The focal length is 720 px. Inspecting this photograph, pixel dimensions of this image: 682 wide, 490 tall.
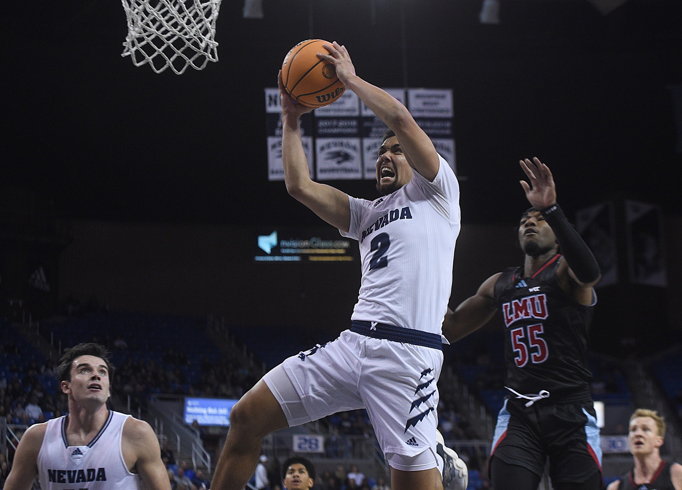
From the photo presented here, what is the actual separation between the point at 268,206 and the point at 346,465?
355 inches

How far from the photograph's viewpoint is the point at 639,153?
20078 millimetres

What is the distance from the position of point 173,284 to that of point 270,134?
35.0 ft

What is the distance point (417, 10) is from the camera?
17.3 meters

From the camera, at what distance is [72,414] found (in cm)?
400

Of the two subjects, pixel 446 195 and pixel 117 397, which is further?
pixel 117 397

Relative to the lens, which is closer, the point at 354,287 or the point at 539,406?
the point at 539,406

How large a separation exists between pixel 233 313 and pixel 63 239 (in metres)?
5.60

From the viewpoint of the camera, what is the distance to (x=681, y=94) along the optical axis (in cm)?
1596

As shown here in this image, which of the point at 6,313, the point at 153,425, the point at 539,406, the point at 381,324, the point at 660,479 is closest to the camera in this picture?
the point at 381,324

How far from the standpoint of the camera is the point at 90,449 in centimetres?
386

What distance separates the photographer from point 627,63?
743 inches

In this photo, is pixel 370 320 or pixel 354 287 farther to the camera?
pixel 354 287

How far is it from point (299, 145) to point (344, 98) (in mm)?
9843

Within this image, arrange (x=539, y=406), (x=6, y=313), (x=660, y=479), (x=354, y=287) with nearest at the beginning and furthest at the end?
(x=539, y=406) → (x=660, y=479) → (x=6, y=313) → (x=354, y=287)

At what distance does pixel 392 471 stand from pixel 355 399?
37cm

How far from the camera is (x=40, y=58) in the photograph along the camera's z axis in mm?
17438

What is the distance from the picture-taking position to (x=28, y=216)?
772 inches

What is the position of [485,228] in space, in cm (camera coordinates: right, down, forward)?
(472, -54, 2369)

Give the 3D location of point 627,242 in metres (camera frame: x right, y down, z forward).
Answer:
(8.12, -0.07, 20.56)

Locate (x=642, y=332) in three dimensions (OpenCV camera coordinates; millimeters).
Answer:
(8873, 2577, 21344)

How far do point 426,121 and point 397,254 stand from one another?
10623 millimetres

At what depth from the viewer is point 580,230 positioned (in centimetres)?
2138
